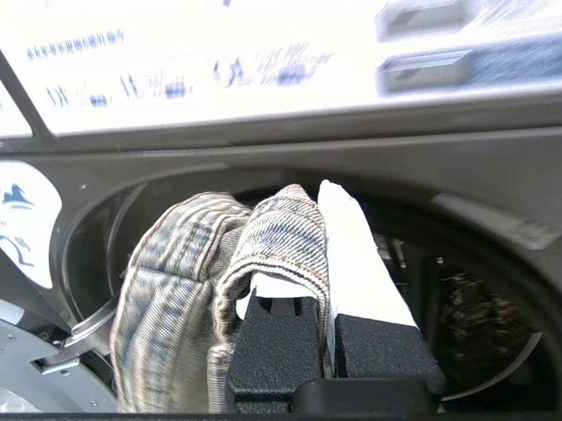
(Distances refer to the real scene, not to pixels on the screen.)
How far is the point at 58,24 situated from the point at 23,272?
0.295m

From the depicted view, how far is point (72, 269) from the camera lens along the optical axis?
380 mm

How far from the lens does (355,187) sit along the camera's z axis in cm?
21.1

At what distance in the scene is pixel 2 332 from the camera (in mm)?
373

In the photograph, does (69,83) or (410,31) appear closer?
(410,31)

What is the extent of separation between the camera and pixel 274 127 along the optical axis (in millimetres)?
198

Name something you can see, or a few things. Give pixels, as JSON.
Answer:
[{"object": "jeans", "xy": [179, 292]}]

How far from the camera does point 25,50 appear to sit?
21.1cm

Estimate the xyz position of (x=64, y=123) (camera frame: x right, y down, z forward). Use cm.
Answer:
(-13.5, -5.5, 23.7)

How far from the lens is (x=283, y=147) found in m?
0.204

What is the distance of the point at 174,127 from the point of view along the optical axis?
21.5 cm

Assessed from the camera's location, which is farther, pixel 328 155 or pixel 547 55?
pixel 328 155

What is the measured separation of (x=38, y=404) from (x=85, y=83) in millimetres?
387

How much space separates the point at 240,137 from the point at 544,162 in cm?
14.7

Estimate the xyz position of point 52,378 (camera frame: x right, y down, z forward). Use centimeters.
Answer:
(-24.7, 18.2, 41.0)

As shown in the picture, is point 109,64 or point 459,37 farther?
point 109,64

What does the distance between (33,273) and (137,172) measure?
230 millimetres

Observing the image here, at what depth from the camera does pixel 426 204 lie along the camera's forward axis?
0.687 feet
